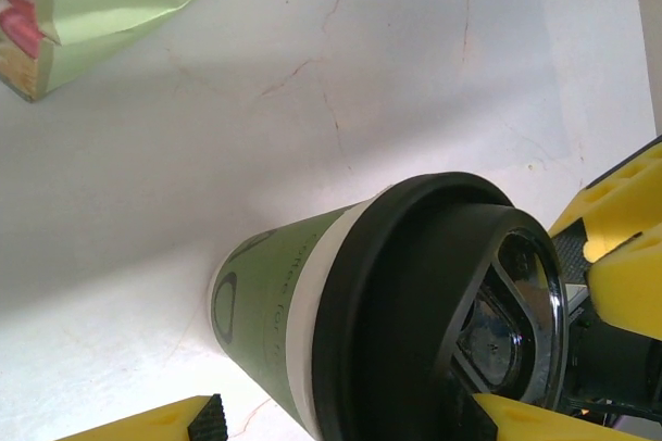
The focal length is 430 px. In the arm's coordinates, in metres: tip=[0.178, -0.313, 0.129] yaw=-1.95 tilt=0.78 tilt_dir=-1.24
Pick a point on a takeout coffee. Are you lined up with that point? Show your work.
Takeout coffee: at (271, 323)
Spot straight below the gripper: (341, 415)
Error right in the picture ~ -0.003 m
Error up in the picture ~ 0.017 m
Picture right, in the arm's axes = (cos(yaw), sin(yaw)) = (cos(-1.95), sin(-1.95)) = (-0.370, -0.929)
Picture up, in the arm's axes = (-sin(yaw), cos(yaw)) = (0.929, -0.370)
Move = error right * picture right + error up * picture up = -0.003 * (-0.370, -0.929) + 0.017 * (0.929, -0.370) = (0.017, -0.004) m
Goal = tip + move = (0.178, -0.313) + (0.017, -0.004) = (0.195, -0.317) m
Length of the move = sqrt(0.017**2 + (-0.004)**2) = 0.017 m
Lined up (within 0.02 m)? 0.017 < 0.02, so yes
